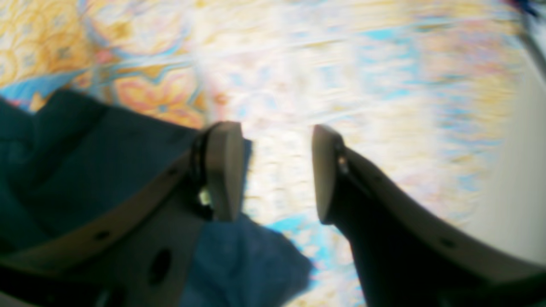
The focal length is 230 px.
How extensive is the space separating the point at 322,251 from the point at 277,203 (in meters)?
0.078

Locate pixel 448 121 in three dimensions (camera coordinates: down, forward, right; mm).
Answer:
(-44, 320, 243)

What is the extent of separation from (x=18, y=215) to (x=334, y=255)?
0.944 ft

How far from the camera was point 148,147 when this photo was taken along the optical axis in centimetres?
20.7

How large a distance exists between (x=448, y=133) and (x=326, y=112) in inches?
7.54

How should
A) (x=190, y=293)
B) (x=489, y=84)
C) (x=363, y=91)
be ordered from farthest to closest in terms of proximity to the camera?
(x=489, y=84)
(x=363, y=91)
(x=190, y=293)

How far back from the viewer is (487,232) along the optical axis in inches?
13.61

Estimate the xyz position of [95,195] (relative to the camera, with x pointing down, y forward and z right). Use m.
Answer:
(0.035, 0.194, -0.148)

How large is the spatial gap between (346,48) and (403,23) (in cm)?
9.7

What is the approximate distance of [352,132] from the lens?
273 millimetres

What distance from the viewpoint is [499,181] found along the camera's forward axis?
0.354 meters

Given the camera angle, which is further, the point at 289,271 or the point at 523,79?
the point at 523,79

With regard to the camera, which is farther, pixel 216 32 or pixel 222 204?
pixel 216 32

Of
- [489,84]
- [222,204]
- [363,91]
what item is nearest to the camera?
[222,204]

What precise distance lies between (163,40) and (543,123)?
0.592 meters

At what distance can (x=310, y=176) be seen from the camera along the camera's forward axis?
0.256 meters

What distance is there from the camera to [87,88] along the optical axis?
194 mm

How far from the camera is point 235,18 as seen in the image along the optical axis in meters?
0.232

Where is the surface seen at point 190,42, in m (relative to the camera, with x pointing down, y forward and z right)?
(-0.105, 0.219, -0.077)

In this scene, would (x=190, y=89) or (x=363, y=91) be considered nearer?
(x=190, y=89)

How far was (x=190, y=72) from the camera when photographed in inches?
8.63

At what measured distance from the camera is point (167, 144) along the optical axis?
212 millimetres

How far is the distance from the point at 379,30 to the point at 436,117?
13.8 cm
